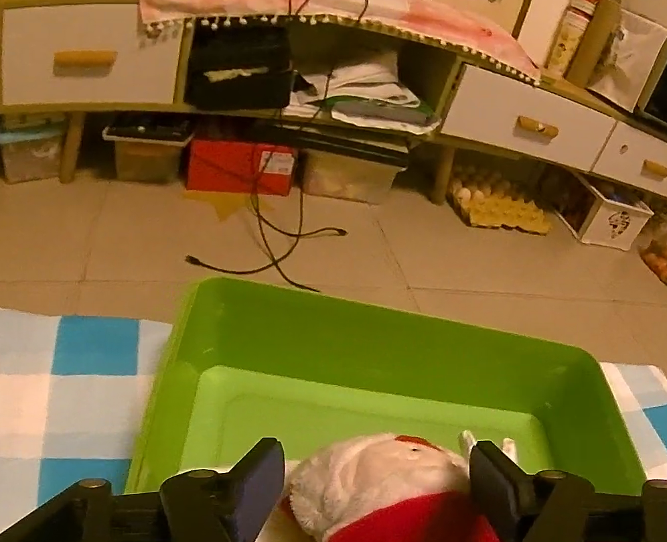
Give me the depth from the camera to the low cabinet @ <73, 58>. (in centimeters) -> Around 79.1 cm.
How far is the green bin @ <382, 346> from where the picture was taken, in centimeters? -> Around 29.3 cm.
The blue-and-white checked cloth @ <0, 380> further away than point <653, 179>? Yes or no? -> No.
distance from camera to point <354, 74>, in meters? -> Around 1.002 m.
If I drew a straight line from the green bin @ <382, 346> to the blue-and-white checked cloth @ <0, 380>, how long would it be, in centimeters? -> Around 23.6 cm.
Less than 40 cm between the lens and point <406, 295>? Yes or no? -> No.
